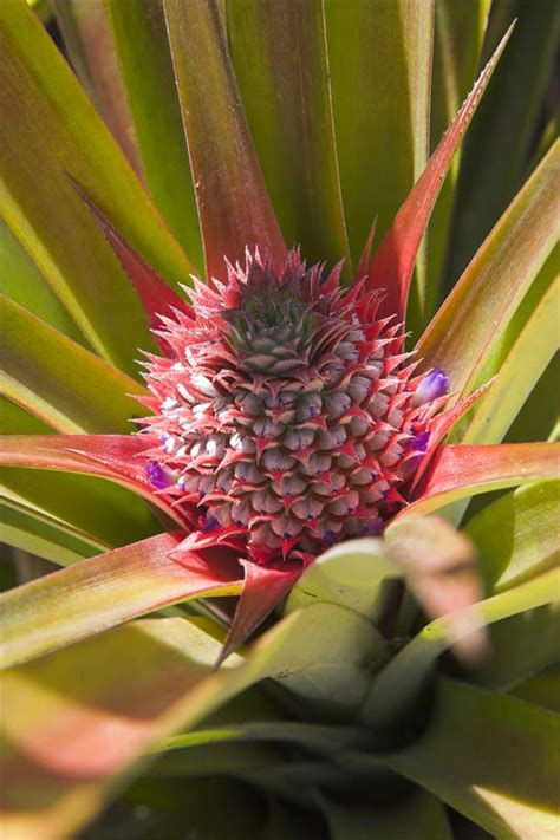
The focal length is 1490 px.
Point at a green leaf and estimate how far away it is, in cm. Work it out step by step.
Pixel: (350, 579)
Opposite edges: (292, 590), (402, 568)
Apparent size = sqrt((402 - 292)^2 + (590 - 568)^2) = 112 px
Real size ≈ 2.8 cm
Depth = focal length * real size / apparent size = 1490 * 2.8 / 112 = 37.2 cm
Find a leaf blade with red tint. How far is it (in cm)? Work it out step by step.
Pixel: (421, 207)
Opposite edges: (383, 311), (510, 27)
Apparent size = sqrt((510 - 383)^2 + (311 - 27)^2) = 311 px
Real size ≈ 8.9 cm
Depth = focal length * real size / apparent size = 1490 * 8.9 / 311 = 42.6 cm
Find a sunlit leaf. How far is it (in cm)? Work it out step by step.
Pixel: (438, 640)
Opposite edges: (360, 711), (559, 570)
Apparent size = sqrt((559 - 360)^2 + (711 - 570)^2) = 244 px
Real size ≈ 7.0 cm
Depth = focal length * real size / apparent size = 1490 * 7.0 / 244 = 42.7 cm
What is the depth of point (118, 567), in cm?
39.7
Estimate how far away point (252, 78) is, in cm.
46.2
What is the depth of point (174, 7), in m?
0.43
